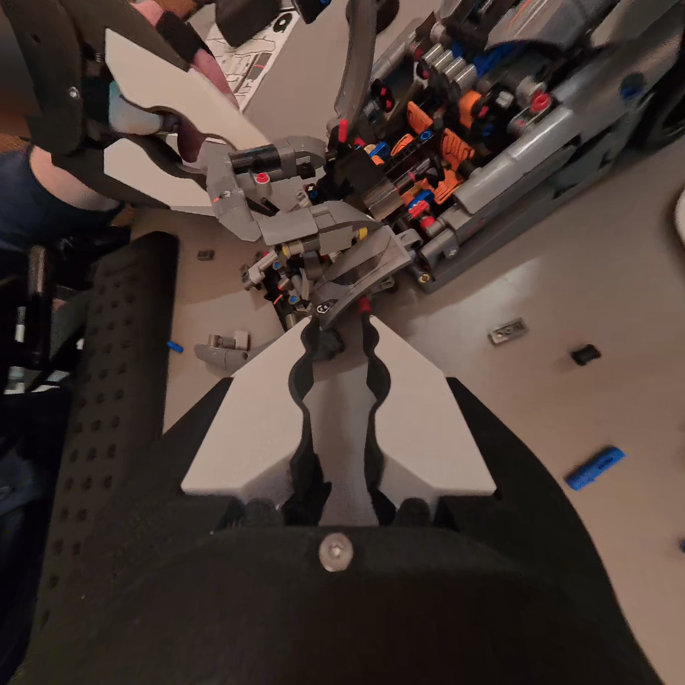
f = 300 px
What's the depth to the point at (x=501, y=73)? ~0.123 meters
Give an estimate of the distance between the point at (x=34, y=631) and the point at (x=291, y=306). ~0.296 meters
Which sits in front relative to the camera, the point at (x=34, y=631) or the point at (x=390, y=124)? the point at (x=390, y=124)
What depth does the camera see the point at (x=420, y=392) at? ~0.088 meters
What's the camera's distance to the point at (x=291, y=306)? ~0.193 meters
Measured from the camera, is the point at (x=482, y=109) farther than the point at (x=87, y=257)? no
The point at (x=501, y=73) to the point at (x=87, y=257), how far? ~0.375 meters
